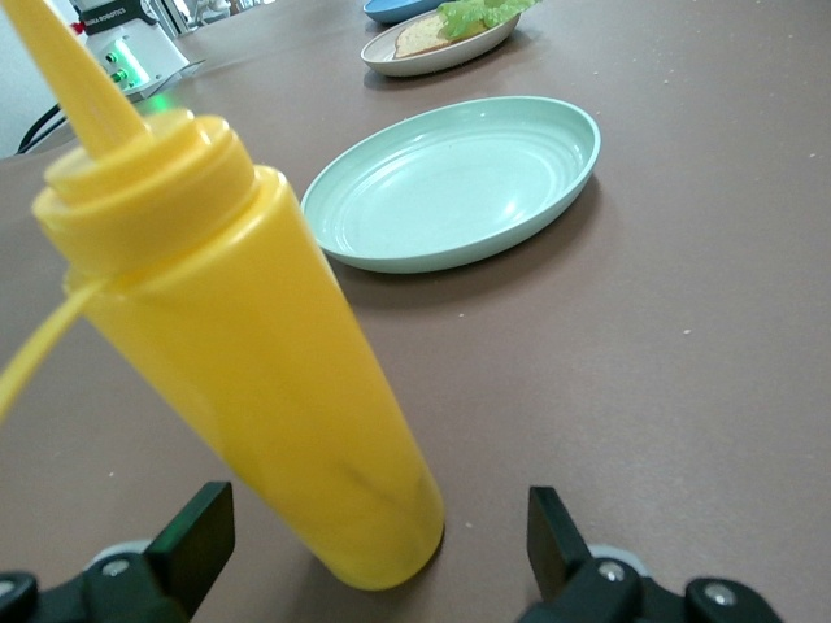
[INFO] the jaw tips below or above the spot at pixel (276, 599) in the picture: above
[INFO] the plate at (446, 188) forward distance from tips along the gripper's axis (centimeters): 19.4
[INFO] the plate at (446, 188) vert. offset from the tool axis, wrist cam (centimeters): up by 12.3
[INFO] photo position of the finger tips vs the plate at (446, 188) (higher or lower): lower
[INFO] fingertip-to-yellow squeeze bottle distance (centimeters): 10.4
